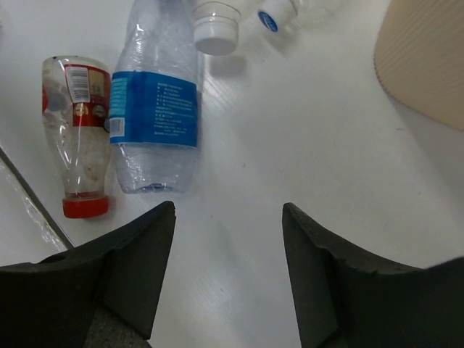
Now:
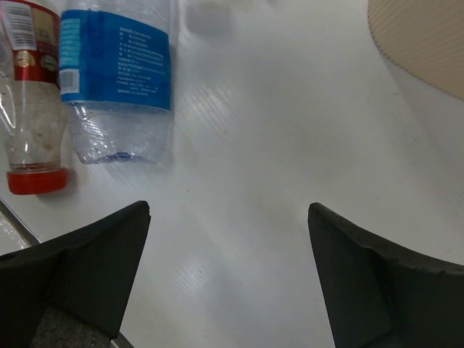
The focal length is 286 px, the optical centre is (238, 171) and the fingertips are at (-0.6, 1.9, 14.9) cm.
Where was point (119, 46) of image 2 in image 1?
[157, 97]
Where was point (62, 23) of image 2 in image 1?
[113, 82]
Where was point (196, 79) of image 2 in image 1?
[219, 119]
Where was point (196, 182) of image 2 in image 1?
[219, 209]
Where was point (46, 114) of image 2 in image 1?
[94, 152]
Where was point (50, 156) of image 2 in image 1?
[96, 186]
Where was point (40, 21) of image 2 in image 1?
[94, 79]
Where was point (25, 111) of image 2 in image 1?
[79, 150]
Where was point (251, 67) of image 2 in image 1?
[267, 108]
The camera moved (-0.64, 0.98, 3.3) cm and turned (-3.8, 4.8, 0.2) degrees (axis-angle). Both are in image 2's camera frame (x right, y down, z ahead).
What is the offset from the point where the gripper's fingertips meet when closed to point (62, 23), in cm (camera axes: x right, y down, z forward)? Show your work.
Match in image 1: (113, 82)
Lens distortion: small
Without the rotation = (113, 82) rotated by (3.8, -4.8, -0.2) degrees = (79, 57)
Shift in y = 57 - 23 = 34 px
Pixels from centre = 57 - 171 = -114 px
Depth = (focal length × move down - pixels from centre × move ahead) / shift = (286 × 0.98 - (-114) × 3.3) / 34 = (280.28 - (-376.2)) / 34 = 656.48 / 34 = 19.3 cm
Right of the camera ≈ -12.1 cm
Down from the camera ≈ -10.2 cm
From the fingertips = (right, down, depth) - fingertips = (-12.1, -10.2, 19.3) - (-0.6, 1.9, 14.9) = (-11.5, -12.1, 4.4) cm
Would the fingertips close on that exact spot? no
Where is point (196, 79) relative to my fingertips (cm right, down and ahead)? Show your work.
Match in image 1: (219, 119)
Lens distortion: small
Without the rotation = (219, 119) rotated by (3.8, -4.8, -0.2) degrees = (194, 99)
Shift in y = 99 - 79 = 20 px
Pixels from centre = 99 - 171 = -72 px
Depth = (focal length × move down - pixels from centre × move ahead) / shift = (286 × 0.98 - (-72) × 3.3) / 20 = (280.28 - (-237.6)) / 20 = 517.88 / 20 = 25.9 cm
Right of the camera = (x - centre x) × depth / focal length = (196 - 238) × 25.9 / 286 = -3.8 cm
Down from the camera = (y - centre y) × depth / focal length = (79 - 171) × 25.9 / 286 = -8.3 cm
From the fingertips = (right, down, depth) - fingertips = (-3.8, -8.3, 25.9) - (-0.6, 1.9, 14.9) = (-3.2, -10.2, 11.0) cm
Would the fingertips close on that exact spot? no
